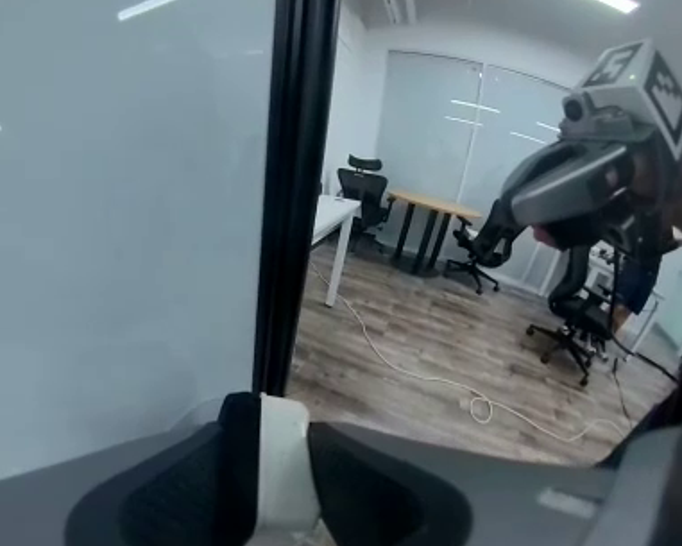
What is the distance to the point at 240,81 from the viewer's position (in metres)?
0.079

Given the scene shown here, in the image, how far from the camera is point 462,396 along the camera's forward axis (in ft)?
5.022

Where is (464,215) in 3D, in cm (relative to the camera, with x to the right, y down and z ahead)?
(121.8, -55.6, 268.5)

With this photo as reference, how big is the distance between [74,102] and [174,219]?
0.042 meters

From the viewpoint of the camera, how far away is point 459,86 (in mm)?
2826

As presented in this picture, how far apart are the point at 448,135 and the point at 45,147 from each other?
3.682 m

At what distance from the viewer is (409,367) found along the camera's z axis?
1.645m

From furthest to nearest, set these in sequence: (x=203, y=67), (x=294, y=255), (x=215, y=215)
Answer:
(x=294, y=255) → (x=215, y=215) → (x=203, y=67)

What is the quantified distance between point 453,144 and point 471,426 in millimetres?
2939

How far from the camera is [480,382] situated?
1.685 m

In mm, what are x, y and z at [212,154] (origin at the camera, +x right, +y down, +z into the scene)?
(-39, -39, 76)

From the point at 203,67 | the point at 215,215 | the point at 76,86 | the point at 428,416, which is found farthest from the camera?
the point at 428,416

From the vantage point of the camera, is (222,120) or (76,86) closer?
(76,86)

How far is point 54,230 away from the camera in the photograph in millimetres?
34

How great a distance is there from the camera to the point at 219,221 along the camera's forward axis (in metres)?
0.090

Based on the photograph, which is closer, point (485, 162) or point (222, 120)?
point (222, 120)

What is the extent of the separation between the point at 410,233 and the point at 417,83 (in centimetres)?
176.2

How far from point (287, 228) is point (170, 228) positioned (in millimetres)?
73

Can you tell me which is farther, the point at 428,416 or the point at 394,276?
the point at 394,276

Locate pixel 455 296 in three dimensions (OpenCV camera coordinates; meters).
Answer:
(1.133, 0.216, 2.715)

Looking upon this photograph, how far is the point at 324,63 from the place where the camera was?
0.113m

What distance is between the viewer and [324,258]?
2.774 m

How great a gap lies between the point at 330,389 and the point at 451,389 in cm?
75.3
